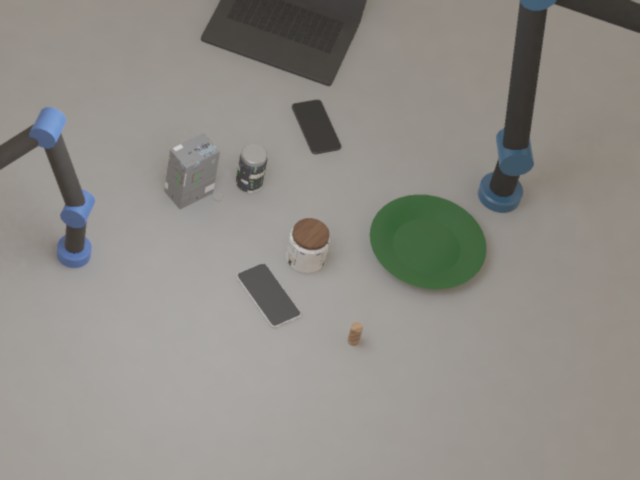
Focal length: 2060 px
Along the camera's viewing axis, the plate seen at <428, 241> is four hundred sixty-three centimetres out.
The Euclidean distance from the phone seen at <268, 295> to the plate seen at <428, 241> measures forty-one centimetres.
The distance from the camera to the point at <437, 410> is four hundred thirty-six centimetres.
